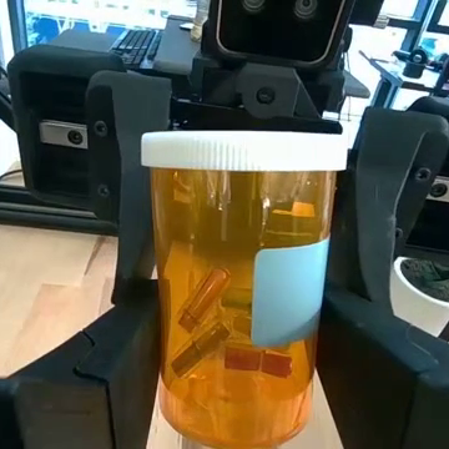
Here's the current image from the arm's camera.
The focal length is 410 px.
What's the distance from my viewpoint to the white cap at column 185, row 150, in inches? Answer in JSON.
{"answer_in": 3.1}
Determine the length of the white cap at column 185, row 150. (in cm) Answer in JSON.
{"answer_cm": 4.3}
